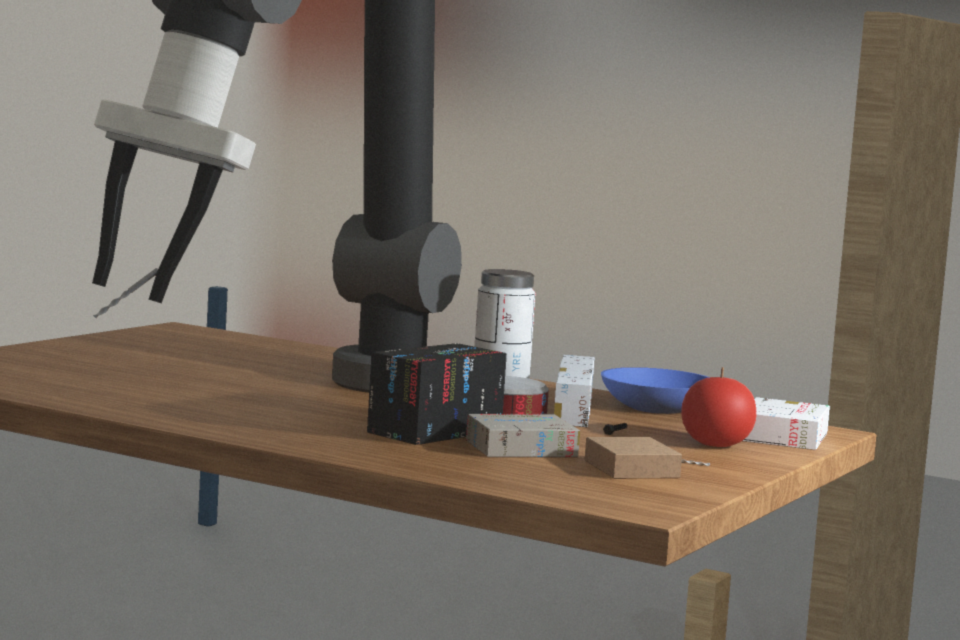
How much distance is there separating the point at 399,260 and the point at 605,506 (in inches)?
19.88

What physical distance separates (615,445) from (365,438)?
0.777 feet

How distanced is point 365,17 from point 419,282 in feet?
0.920

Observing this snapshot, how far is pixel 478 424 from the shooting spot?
168.5 cm

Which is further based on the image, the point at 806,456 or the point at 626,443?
the point at 806,456

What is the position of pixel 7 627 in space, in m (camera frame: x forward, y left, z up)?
(4.024, 1.037, -0.675)

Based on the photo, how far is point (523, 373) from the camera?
1.934m

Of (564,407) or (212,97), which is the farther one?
(564,407)

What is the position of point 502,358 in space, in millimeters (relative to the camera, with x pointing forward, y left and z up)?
(1762, -22, -37)

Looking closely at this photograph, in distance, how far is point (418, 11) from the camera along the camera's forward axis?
74.06 inches

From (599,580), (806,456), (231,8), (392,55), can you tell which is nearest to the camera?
(231,8)

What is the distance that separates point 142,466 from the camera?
5627 millimetres

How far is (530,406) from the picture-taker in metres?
1.817

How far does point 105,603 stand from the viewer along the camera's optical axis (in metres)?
4.241

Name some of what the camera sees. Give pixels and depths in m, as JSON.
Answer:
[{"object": "box", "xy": [433, 391], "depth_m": 1.694}]

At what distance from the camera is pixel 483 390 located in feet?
5.734

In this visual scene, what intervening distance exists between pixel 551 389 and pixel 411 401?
0.368 metres

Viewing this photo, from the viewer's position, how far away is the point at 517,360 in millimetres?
1926
